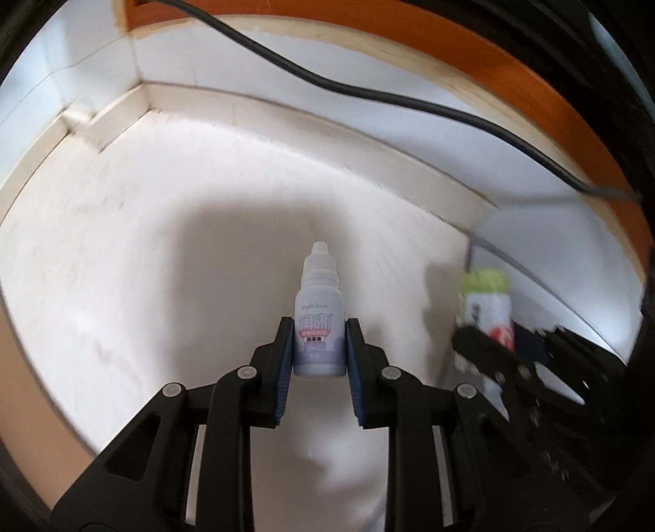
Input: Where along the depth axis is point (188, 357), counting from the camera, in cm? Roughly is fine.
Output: Looks like 11 cm.
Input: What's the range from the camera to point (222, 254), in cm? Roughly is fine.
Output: It's roughly 13 cm from the lens.
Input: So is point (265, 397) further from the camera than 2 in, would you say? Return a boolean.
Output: true
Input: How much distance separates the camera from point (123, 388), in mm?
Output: Depth: 90 mm.
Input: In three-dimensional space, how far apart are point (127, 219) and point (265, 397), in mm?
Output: Around 142 mm, point to point.
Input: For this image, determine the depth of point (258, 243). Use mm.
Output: 139 mm or so.
